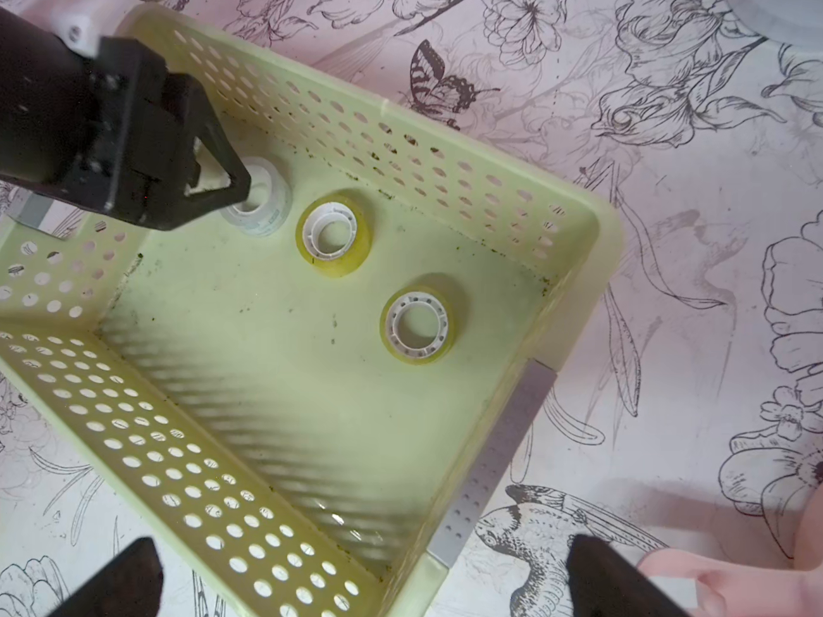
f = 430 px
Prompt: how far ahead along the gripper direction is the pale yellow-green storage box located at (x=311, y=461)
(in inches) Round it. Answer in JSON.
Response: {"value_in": 5}

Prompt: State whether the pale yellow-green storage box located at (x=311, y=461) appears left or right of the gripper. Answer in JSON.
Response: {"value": "left"}

